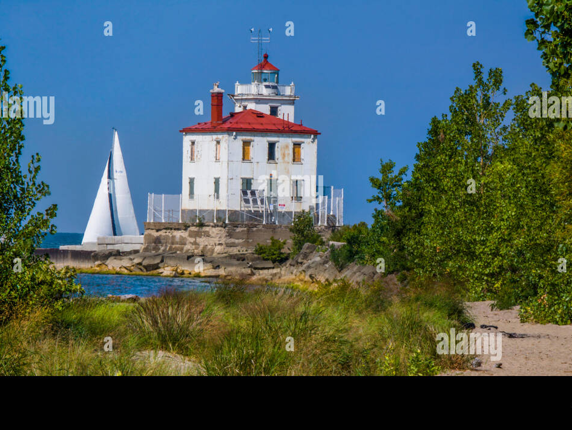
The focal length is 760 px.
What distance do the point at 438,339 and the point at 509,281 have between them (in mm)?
8618

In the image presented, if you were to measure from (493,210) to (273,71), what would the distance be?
159 feet

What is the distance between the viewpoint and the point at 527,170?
65.8 feet

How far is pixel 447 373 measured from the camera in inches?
454

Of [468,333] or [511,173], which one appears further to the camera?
[511,173]

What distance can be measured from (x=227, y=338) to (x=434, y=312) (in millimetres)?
7702

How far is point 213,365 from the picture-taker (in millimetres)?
9936

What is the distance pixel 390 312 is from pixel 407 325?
2.23 metres

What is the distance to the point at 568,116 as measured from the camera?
8.59 meters

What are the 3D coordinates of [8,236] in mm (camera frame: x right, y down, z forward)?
(-4795, 376, 13084)

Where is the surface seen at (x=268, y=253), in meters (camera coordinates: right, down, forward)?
(-1.23, 2.73, 53.23)

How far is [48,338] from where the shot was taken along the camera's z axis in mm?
11131

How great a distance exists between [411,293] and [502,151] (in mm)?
8190

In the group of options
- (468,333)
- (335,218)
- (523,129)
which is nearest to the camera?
(468,333)

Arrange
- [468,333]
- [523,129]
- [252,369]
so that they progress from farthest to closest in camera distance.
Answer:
1. [523,129]
2. [468,333]
3. [252,369]

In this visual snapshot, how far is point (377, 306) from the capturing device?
17.9m

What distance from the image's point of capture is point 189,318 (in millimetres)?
12862

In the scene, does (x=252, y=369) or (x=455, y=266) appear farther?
(x=455, y=266)

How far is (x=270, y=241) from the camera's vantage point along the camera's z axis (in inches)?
2158

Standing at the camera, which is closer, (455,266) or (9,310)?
(9,310)

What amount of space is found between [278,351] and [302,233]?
42.8 meters

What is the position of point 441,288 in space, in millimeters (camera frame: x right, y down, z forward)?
(4831, 2274, 23456)

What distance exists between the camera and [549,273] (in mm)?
17386
